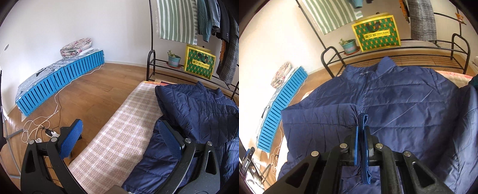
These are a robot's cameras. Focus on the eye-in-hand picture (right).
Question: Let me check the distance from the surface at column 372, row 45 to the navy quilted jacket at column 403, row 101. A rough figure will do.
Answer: My estimate is 25 inches.

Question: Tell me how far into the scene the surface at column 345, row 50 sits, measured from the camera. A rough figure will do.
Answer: Its depth is about 31 inches.

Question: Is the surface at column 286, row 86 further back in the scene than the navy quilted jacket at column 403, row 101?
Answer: yes

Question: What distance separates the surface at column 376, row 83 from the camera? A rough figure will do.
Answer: That's 11 inches.

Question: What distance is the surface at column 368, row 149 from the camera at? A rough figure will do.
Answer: I'd estimate 3 inches.

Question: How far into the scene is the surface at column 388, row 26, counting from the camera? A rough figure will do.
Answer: The camera is 18 inches from the surface at column 388, row 26.

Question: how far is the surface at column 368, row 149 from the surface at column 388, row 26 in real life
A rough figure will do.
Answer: Around 29 inches, point to point.

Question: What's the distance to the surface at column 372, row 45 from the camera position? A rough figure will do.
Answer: 25 inches, roughly.

